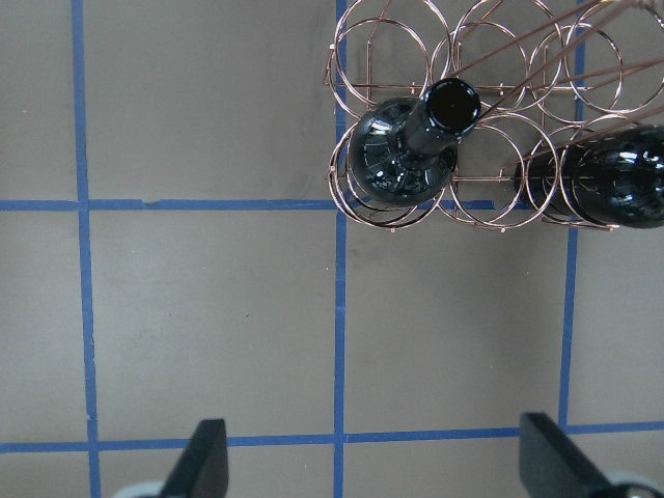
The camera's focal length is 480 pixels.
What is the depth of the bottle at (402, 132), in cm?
30.6
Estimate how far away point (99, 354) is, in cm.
46.4
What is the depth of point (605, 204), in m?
0.334
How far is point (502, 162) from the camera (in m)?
0.472
